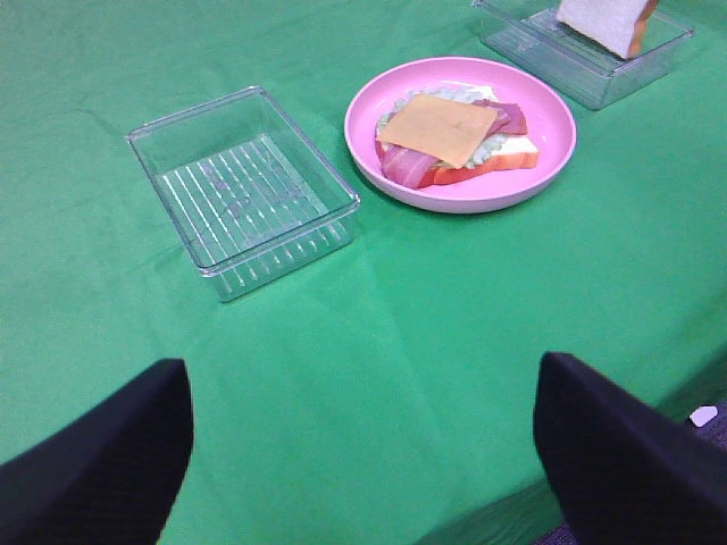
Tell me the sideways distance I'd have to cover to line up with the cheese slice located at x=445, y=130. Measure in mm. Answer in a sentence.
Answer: For the fingers to line up with the cheese slice located at x=445, y=130, the hand should shift 83 millimetres to the right.
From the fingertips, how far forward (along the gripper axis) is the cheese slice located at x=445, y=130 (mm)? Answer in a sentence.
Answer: Only counting the approach direction, the cheese slice located at x=445, y=130 is forward of the fingertip plane by 413 millimetres.
